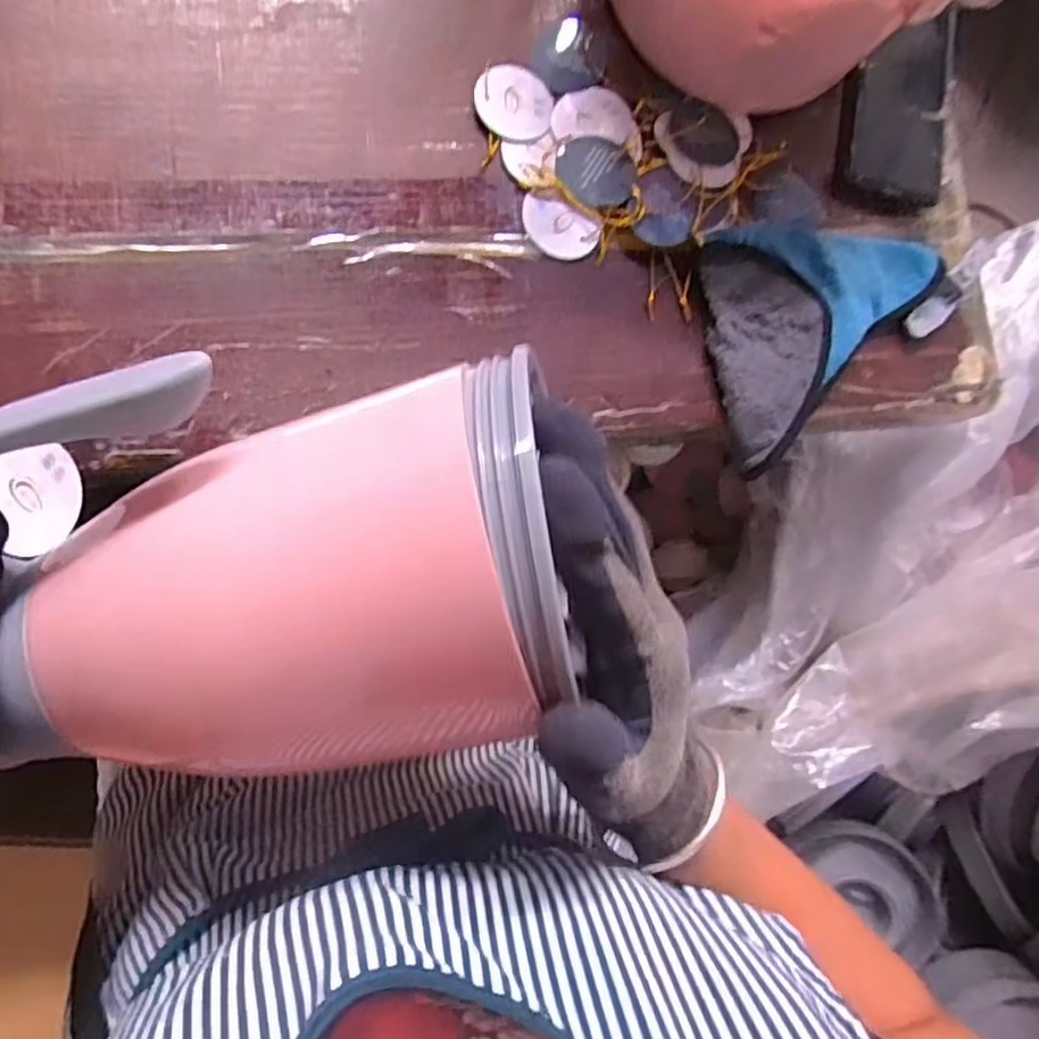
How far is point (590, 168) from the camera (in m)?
0.46
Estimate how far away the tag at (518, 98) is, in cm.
45.4
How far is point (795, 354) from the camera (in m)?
0.46
